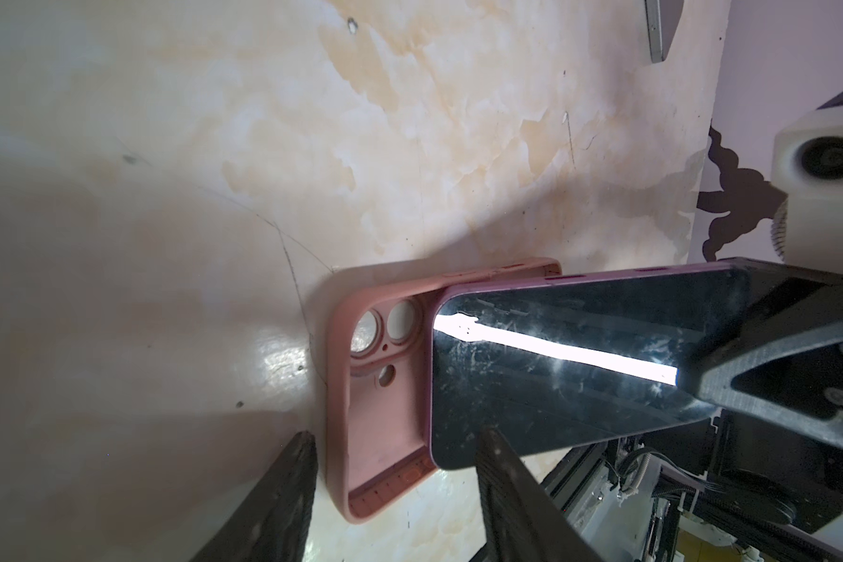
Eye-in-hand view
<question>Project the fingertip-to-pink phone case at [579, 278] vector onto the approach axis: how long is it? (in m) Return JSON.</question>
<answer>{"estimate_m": 0.049}</answer>
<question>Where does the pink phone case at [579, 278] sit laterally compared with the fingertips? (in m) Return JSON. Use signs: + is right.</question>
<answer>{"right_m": 0.074}</answer>
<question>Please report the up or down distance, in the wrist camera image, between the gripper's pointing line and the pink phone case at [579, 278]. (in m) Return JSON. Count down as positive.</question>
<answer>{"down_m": -0.029}</answer>
